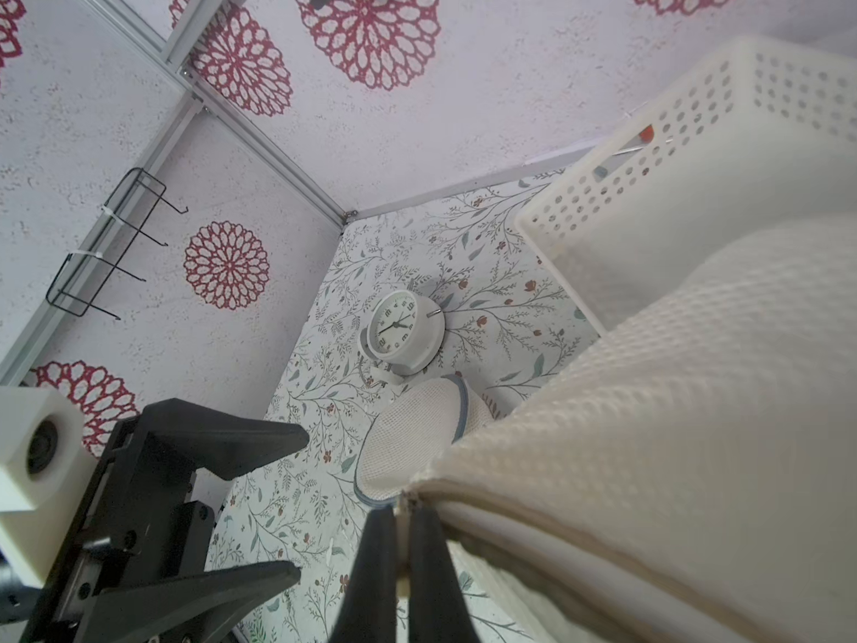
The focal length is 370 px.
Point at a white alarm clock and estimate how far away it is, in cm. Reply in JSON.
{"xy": [401, 337], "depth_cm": 52.1}
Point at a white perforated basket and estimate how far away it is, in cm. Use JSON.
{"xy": [792, 131], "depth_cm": 34.2}
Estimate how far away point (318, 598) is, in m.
0.472
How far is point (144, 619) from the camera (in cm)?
14.6
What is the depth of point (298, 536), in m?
0.541
